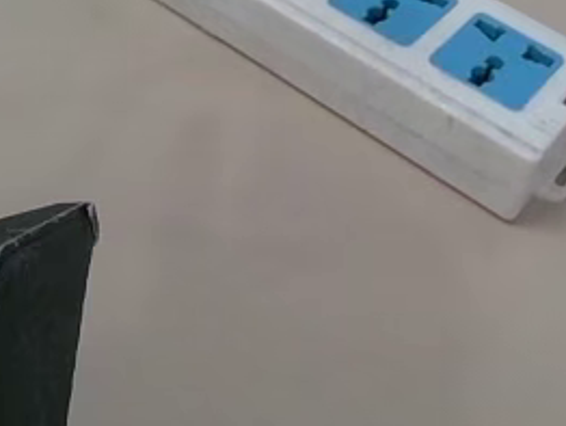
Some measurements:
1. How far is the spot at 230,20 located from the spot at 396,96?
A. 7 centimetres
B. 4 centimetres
A
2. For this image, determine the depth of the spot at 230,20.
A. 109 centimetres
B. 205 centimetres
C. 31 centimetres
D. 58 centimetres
C
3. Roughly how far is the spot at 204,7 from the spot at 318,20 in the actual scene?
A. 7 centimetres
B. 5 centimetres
B
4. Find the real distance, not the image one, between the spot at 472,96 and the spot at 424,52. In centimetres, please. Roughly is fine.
2 centimetres
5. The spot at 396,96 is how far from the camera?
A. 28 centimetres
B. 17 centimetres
A
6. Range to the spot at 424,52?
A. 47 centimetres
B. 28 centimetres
B
